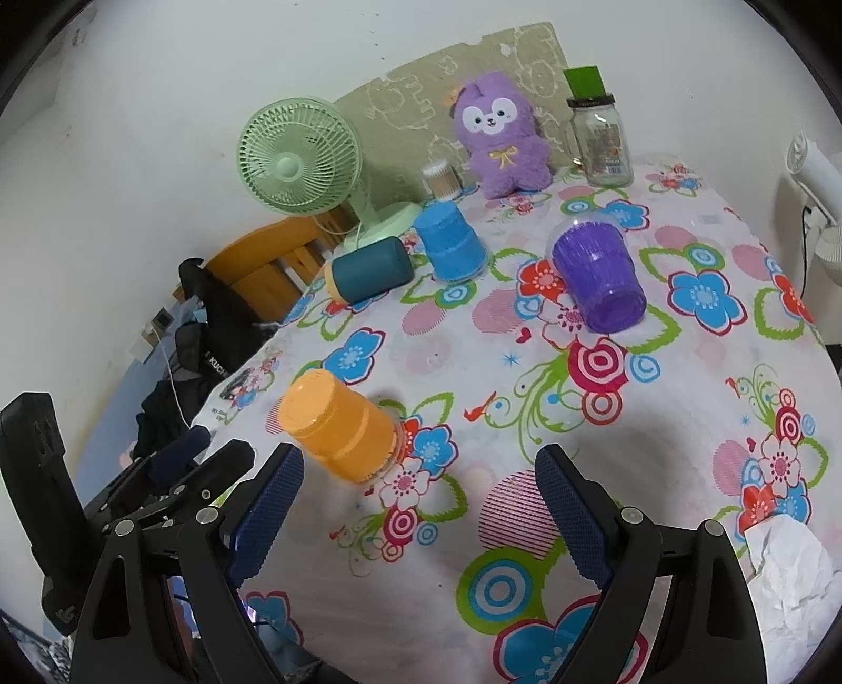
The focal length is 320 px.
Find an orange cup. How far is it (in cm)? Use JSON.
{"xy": [337, 426], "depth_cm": 20.8}
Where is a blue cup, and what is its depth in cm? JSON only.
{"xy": [457, 255], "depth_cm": 33.8}
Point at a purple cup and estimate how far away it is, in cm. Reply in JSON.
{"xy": [592, 260], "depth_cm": 21.1}
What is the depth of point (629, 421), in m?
0.18
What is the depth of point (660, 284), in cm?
23.0
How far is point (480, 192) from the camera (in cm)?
53.9
